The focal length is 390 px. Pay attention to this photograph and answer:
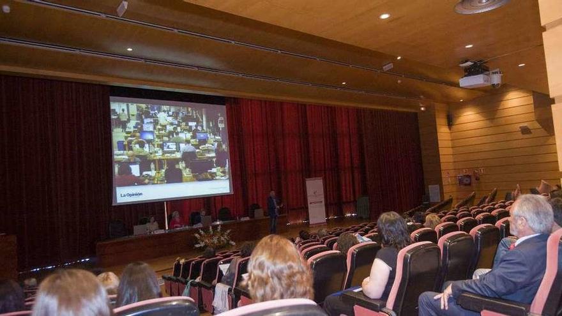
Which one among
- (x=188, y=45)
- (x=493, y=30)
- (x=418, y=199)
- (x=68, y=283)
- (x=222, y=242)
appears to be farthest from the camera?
(x=418, y=199)

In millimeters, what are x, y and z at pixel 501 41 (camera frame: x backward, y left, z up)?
(-6852, -3822, 2019)

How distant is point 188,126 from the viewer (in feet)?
36.0

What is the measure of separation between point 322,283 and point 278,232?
879cm

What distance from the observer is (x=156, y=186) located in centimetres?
1026

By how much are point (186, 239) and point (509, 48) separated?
807 cm

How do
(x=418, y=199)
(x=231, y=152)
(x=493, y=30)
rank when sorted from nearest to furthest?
(x=493, y=30) → (x=231, y=152) → (x=418, y=199)

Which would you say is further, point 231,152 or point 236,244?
point 231,152

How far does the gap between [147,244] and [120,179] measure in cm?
192

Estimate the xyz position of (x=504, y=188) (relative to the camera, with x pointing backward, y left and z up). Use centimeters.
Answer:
(-1476, -835, -115)

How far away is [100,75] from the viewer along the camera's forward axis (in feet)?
29.3

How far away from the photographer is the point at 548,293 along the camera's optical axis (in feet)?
6.42

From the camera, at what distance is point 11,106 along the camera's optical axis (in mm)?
8633

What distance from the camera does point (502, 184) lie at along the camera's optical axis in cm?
1484

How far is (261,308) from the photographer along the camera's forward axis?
1.15 metres

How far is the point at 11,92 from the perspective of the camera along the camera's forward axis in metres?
8.66

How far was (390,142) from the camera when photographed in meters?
16.7

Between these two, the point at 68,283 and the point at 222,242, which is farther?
the point at 222,242

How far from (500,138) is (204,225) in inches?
459

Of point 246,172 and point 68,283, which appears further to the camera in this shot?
point 246,172

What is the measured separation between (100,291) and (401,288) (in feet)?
5.78

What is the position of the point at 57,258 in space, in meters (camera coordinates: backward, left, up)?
(-8.97, 5.09, -2.28)

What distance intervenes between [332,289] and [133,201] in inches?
314
